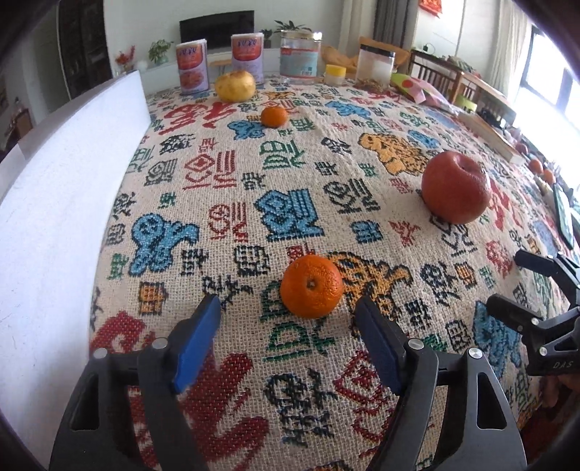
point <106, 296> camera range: 112 mm
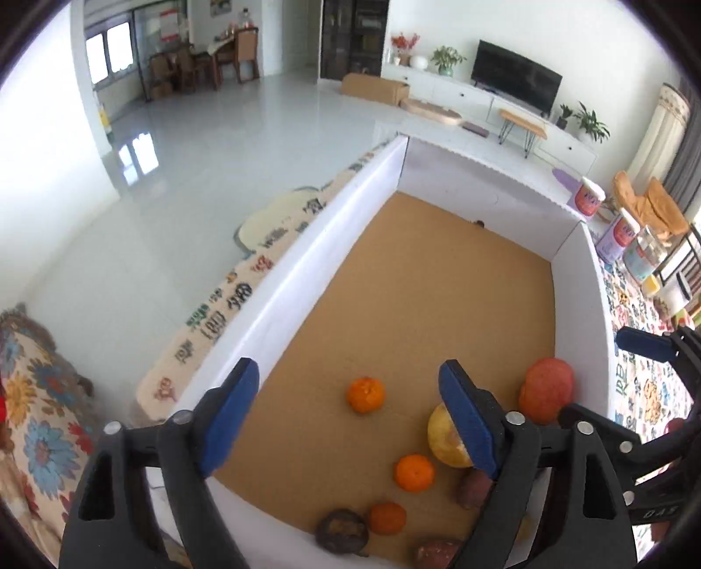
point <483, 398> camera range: 76 mm
